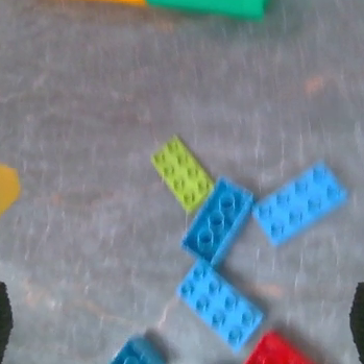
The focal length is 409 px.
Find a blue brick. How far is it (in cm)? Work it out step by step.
Location: (220, 302)
Opposite edges: (186, 278), (252, 334)
Span in the image = sqrt((252 - 186)^2 + (334 - 278)^2) = 87 px
Physical span: about 6.3 cm
Depth = focal length * physical span / span in the image = 409 * 6.3 / 87 = 29.6 cm
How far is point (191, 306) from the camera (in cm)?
31.0
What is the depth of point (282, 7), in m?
0.370
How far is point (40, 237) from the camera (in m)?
0.411
